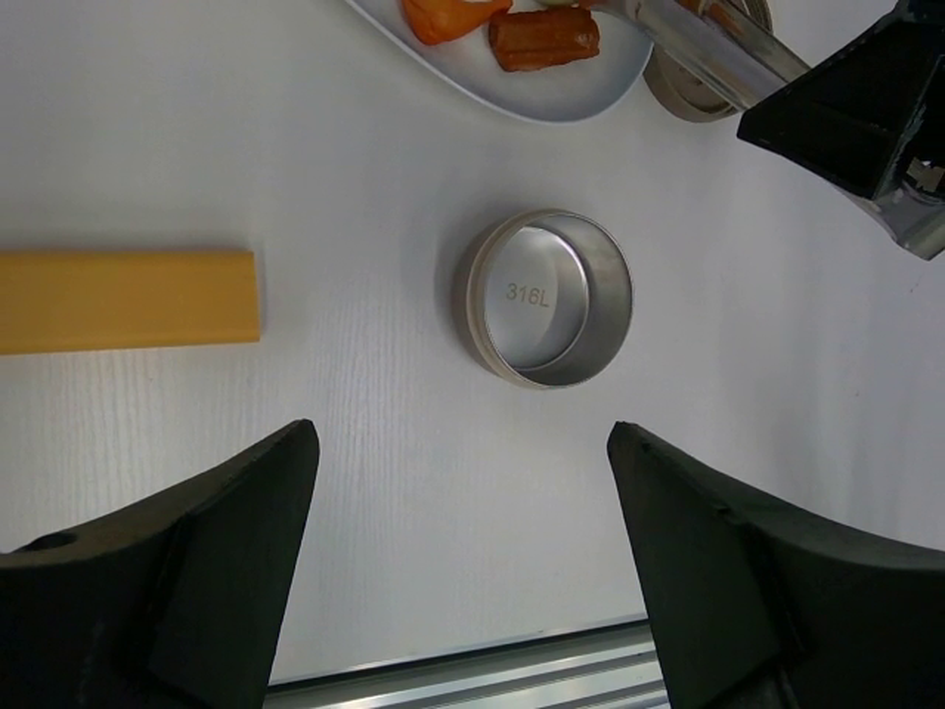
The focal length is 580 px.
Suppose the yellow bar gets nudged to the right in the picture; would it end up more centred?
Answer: Yes.
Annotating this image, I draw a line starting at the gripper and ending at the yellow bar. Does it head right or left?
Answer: Left.
